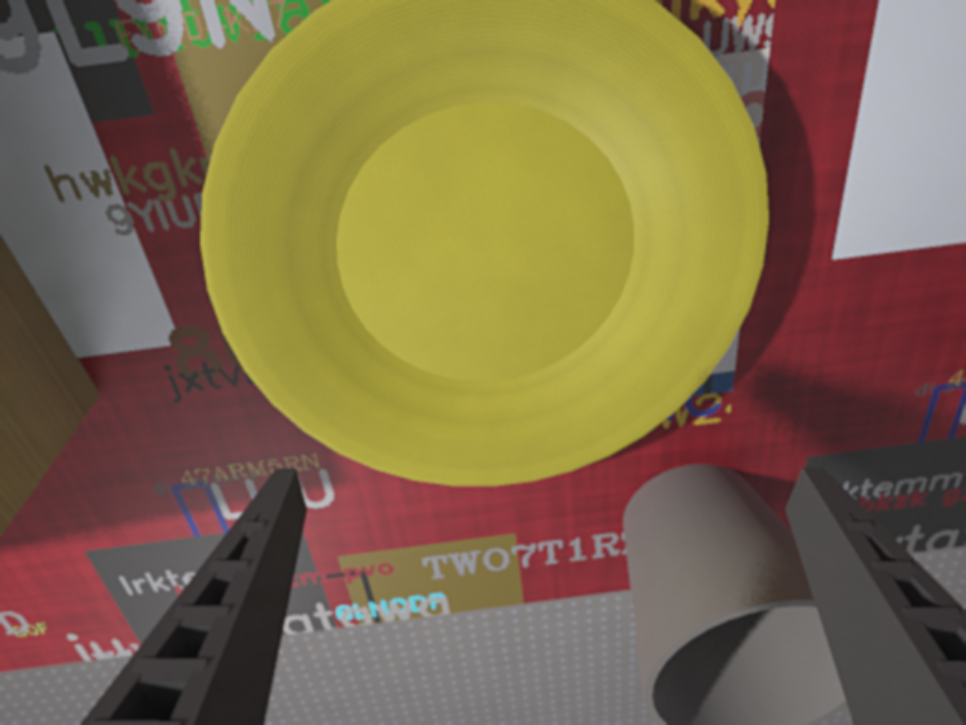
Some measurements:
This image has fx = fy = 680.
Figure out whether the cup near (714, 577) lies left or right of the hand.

Right

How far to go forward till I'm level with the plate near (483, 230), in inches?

4.5 inches

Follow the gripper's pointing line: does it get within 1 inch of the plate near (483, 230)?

Yes

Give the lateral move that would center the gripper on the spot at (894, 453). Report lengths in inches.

Right 6.6 inches

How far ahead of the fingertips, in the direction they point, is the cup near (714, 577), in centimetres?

4.7 centimetres

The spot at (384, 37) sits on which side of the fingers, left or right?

Left

